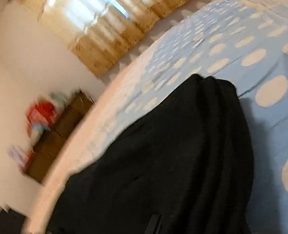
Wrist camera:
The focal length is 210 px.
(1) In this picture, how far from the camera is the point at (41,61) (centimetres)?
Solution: 253.4
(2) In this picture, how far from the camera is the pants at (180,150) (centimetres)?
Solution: 11.3
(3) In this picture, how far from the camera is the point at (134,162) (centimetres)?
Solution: 15.2
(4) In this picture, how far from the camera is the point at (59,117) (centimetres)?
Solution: 220.8
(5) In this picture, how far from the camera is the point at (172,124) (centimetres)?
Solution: 12.8
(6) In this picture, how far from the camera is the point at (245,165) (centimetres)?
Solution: 9.7
